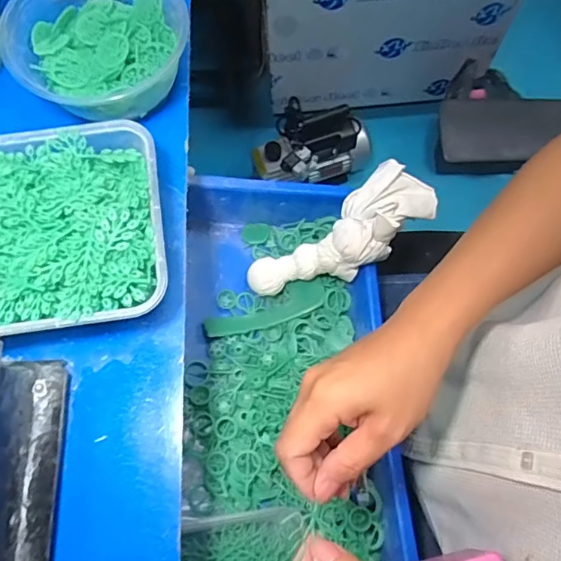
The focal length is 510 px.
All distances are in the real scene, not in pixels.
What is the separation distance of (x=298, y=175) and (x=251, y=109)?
1.097 ft

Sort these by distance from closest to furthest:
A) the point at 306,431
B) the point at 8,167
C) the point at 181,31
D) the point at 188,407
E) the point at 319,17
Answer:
the point at 306,431 < the point at 8,167 < the point at 181,31 < the point at 188,407 < the point at 319,17

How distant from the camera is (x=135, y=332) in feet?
1.220

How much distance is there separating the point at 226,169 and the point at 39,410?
1.015 meters

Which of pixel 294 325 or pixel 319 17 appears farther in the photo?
pixel 319 17

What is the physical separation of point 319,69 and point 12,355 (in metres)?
0.944

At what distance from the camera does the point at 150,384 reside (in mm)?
358

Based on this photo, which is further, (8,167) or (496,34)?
(496,34)

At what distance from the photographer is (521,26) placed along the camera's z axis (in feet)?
3.613

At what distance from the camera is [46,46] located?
1.322 ft

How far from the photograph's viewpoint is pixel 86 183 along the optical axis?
0.351 meters

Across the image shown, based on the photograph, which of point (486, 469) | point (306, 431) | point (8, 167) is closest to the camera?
point (306, 431)

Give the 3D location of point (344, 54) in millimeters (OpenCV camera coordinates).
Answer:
(136, -476, 1076)

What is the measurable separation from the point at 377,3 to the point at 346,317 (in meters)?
0.712

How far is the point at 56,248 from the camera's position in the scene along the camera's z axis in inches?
13.20

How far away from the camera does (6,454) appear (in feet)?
1.001

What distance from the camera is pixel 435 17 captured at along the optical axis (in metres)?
0.998

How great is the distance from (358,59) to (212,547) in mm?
992

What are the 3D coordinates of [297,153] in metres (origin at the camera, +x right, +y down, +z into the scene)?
(0.036, -0.269, 1.079)

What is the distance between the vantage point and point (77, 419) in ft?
1.155

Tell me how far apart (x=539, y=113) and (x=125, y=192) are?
39.5 cm

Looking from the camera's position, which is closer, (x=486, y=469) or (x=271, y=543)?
(x=486, y=469)

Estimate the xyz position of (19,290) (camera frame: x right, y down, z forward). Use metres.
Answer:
(-0.166, 0.007, 0.332)
